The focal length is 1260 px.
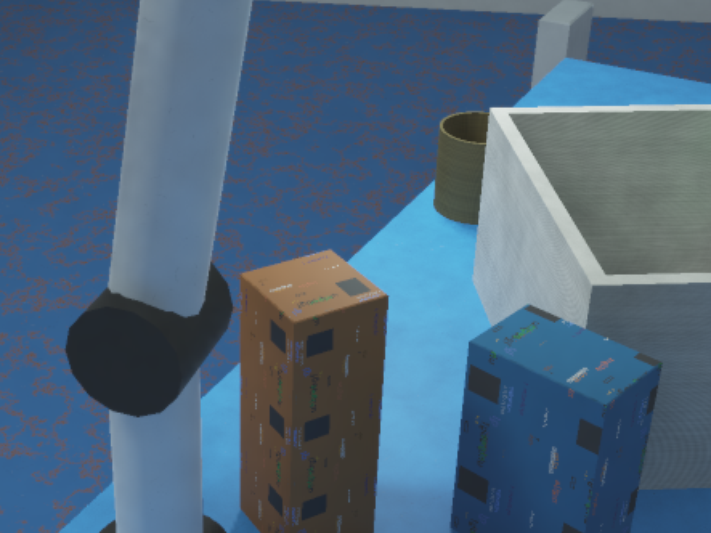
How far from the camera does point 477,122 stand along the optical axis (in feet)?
4.250

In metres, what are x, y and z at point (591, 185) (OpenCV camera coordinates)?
(0.205, -0.071, 1.118)

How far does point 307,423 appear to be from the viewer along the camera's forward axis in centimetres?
77.5

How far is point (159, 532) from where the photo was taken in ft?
2.433

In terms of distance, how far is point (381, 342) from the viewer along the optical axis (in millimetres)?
779

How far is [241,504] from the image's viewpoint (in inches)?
34.18

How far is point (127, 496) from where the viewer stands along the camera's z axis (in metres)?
0.734

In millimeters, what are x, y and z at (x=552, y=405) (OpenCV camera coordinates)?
(118, 83, 766)

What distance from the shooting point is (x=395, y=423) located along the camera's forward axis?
3.179 ft

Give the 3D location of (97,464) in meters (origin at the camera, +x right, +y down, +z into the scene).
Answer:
(-0.391, 0.300, 1.880)

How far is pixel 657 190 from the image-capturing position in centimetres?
112.9

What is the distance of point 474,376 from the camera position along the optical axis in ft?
2.627
